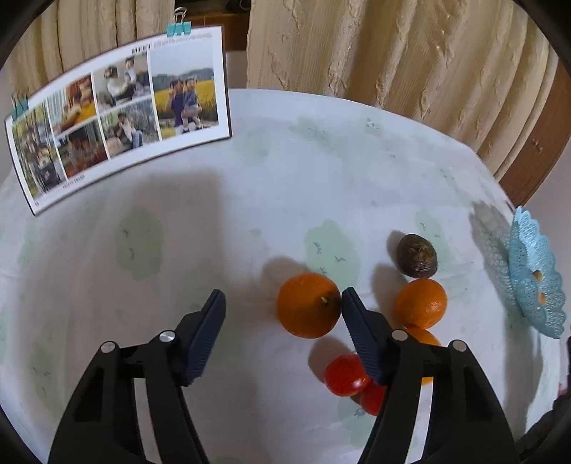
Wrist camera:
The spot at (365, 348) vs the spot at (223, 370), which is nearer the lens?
Going with the spot at (365, 348).
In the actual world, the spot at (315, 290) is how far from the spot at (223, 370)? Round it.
Somewhere around 7 centimetres.
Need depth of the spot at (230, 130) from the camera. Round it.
Depth: 23 centimetres.
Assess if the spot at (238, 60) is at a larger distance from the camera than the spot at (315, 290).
yes
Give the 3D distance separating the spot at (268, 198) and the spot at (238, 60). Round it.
Best guess: 51 centimetres.
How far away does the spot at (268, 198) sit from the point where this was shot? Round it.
19 centimetres, roughly.
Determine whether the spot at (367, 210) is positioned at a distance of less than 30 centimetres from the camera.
yes
